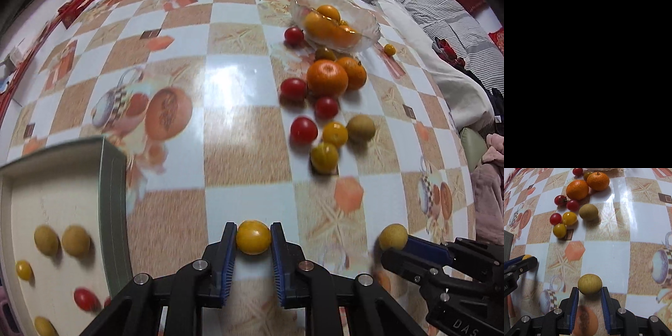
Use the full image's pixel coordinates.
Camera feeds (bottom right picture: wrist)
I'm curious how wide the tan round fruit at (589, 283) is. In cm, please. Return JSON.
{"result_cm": 2.7}

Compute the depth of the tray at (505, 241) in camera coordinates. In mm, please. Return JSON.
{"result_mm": 192}

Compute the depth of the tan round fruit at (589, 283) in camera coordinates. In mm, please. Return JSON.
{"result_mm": 112}

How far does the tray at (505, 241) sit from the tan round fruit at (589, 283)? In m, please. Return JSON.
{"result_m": 0.220}

